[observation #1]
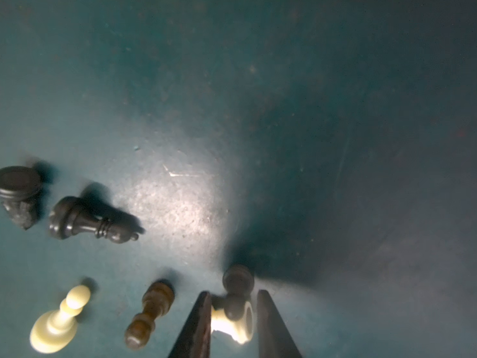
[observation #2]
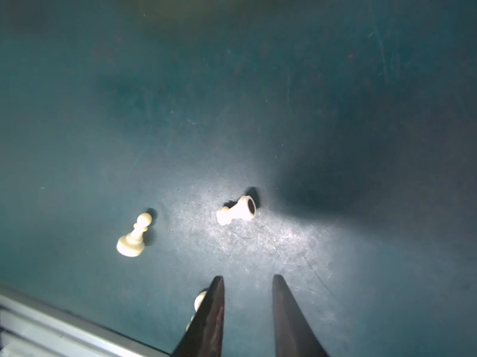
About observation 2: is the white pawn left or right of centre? Left.
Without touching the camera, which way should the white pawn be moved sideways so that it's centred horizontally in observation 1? Right.
